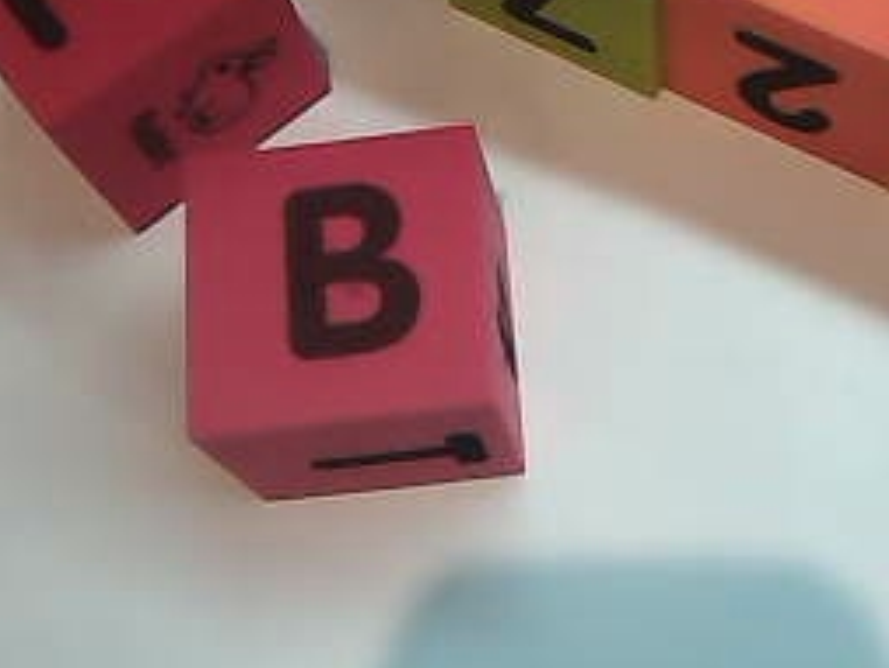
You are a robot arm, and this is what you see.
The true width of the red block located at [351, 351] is 5.4 centimeters.
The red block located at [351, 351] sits 26.1 centimeters from the camera.
